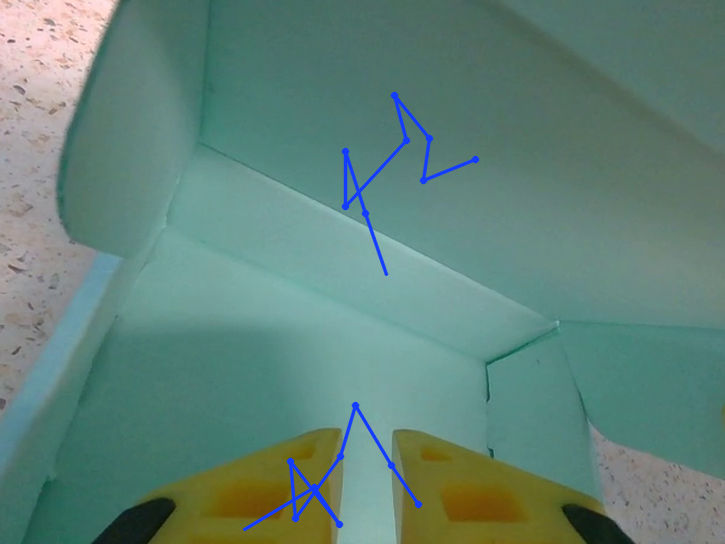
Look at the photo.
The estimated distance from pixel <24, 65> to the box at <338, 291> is 13 cm.
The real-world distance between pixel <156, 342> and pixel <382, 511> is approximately 9 cm.
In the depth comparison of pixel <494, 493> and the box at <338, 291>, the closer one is pixel <494, 493>.
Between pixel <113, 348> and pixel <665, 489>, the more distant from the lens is pixel <665, 489>.
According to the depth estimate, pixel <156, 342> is 13 cm from the camera.
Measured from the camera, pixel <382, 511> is 14 cm away.
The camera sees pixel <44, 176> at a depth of 15 cm.
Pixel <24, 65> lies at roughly 16 cm from the camera.
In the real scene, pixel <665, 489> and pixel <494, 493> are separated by 22 cm, point to point.
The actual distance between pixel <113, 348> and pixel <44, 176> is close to 6 cm.
